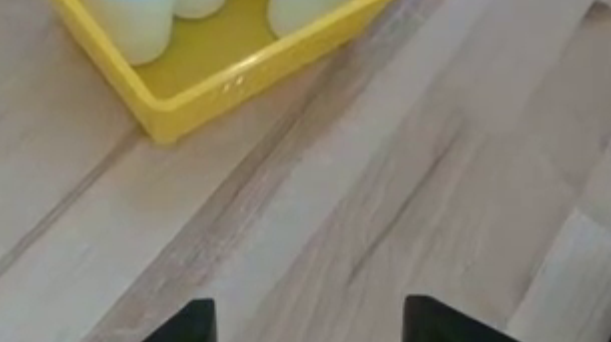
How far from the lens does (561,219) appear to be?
0.330 m

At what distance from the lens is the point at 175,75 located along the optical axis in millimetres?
307

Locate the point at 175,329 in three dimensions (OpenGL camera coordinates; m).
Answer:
(-0.019, -0.023, -0.090)

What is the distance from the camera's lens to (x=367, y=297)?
28.5 centimetres

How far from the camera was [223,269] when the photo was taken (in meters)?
0.274

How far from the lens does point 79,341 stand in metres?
0.245

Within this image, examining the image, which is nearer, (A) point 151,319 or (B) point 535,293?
(A) point 151,319

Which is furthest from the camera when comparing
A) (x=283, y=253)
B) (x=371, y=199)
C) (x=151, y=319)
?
(x=371, y=199)

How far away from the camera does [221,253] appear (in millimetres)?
276

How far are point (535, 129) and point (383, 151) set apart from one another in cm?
8.8

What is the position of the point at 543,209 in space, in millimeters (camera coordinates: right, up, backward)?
(116, -19, -330)

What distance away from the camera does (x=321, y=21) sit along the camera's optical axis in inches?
10.71

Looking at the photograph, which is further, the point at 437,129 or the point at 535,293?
the point at 437,129

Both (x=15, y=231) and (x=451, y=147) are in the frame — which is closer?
(x=15, y=231)

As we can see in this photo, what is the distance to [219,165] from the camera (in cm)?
29.4

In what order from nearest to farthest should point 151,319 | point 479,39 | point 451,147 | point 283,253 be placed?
point 151,319
point 283,253
point 451,147
point 479,39

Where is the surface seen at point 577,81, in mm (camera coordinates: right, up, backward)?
(149, 49, -374)

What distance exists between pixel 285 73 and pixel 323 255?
0.089 metres

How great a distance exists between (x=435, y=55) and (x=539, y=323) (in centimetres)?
14.6

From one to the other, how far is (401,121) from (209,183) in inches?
4.09

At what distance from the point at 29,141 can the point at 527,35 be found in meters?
0.273

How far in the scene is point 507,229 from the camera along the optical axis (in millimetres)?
319

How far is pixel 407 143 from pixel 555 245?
3.39 inches
